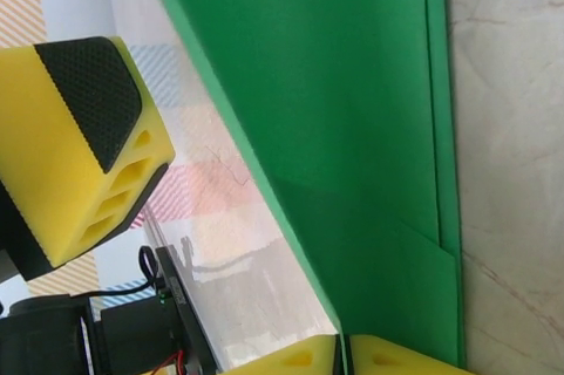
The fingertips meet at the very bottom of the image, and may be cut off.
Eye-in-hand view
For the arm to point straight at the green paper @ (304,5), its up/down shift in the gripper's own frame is 7 cm up.
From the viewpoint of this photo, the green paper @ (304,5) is 7 cm away.
